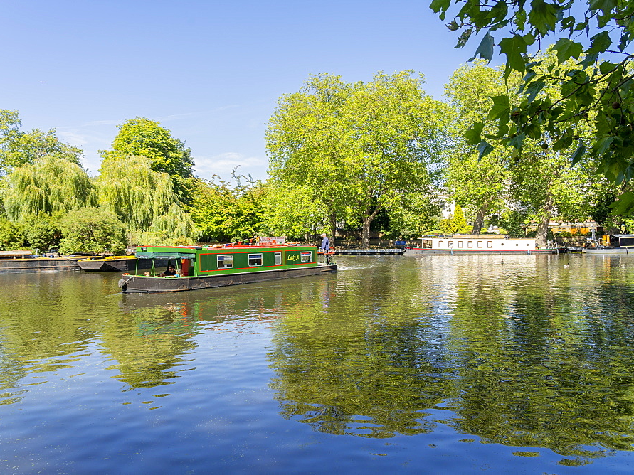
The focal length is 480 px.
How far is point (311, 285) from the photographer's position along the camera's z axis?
27300 mm

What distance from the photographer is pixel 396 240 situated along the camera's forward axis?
70.9m

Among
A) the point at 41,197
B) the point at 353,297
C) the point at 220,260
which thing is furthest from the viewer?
the point at 41,197

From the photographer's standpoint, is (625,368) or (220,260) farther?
(220,260)

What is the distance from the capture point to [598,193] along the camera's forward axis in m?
59.2

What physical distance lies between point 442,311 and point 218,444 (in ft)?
40.7

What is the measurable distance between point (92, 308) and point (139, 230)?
2475cm

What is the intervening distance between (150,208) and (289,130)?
1012 inches

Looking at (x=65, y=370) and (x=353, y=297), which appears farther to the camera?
(x=353, y=297)

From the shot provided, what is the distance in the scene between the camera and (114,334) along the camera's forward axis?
1441 cm

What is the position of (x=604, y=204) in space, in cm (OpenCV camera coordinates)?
(3677, -424, 6217)

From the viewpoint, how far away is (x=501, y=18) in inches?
170

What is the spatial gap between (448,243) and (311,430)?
52.2 metres

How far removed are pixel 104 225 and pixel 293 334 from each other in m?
32.8

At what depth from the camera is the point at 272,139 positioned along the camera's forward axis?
66.3 metres

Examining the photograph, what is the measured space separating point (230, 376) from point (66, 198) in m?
39.1

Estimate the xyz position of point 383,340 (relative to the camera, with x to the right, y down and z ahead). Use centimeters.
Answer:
(177, 279, 1287)

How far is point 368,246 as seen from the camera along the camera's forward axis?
6388 cm

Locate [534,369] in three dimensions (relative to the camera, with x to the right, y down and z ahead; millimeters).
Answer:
(4565, 2780, 10177)

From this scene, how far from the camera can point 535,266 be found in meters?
38.6

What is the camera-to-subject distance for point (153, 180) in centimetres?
4545

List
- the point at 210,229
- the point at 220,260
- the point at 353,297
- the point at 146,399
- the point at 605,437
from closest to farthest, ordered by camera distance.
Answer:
the point at 605,437
the point at 146,399
the point at 353,297
the point at 220,260
the point at 210,229

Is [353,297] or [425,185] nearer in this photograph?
[353,297]
